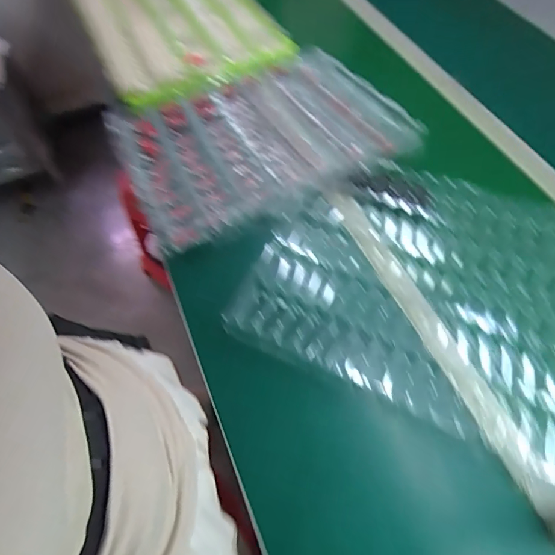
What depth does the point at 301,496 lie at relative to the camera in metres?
0.624

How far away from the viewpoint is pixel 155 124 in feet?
2.644

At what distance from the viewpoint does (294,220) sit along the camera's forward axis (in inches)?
27.55

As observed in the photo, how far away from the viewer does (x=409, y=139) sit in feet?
2.362

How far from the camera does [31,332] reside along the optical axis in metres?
0.252

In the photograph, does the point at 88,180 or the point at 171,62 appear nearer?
the point at 171,62

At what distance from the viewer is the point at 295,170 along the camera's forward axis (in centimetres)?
70.9

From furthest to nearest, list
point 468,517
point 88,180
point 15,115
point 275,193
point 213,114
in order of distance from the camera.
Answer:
point 88,180 → point 15,115 → point 213,114 → point 275,193 → point 468,517

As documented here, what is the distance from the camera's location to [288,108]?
0.787m

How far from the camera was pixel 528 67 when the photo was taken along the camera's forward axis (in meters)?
0.734

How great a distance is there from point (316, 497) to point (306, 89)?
0.738m

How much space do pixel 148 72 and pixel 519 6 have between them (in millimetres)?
677

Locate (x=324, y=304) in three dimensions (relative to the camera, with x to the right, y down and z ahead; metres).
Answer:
(0.068, 0.039, 0.599)

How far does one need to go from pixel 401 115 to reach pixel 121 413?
25.74 inches

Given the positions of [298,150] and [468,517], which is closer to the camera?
[468,517]

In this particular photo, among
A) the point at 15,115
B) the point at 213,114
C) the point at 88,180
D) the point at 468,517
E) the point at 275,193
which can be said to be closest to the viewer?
the point at 468,517

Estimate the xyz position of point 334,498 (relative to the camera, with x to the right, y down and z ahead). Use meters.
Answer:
(0.087, 0.332, 0.615)

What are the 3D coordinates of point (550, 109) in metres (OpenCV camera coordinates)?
(0.551, -0.338, 0.823)

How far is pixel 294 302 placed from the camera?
61.4 cm

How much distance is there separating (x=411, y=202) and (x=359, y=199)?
89mm

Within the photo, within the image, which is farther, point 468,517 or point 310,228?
point 310,228

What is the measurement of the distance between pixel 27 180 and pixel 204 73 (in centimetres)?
123.3

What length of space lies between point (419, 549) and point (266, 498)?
8.92 inches
